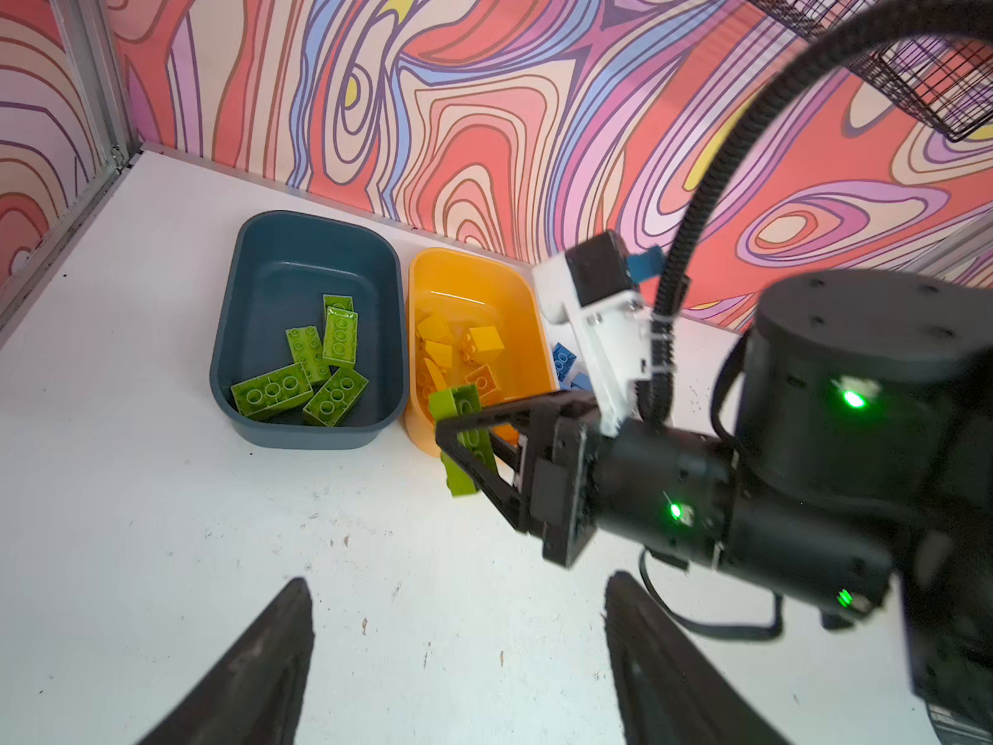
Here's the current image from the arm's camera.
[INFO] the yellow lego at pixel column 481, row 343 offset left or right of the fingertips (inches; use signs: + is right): 1.5
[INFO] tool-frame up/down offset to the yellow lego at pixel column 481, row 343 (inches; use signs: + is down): 4.4
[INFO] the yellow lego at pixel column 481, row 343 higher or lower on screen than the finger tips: higher
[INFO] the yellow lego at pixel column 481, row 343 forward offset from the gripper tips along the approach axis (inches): 15.5
